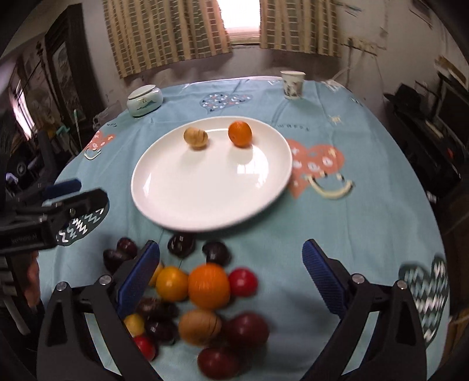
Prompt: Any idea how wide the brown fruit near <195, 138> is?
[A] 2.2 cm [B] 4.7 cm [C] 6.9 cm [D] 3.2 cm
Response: [B] 4.7 cm

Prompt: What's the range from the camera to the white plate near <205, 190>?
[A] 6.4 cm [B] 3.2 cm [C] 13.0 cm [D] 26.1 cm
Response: [D] 26.1 cm

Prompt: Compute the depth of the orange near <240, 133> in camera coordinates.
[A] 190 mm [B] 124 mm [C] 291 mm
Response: [C] 291 mm

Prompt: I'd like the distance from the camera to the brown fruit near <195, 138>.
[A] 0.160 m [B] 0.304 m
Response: [B] 0.304 m

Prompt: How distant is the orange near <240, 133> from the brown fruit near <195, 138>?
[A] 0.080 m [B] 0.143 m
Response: [A] 0.080 m

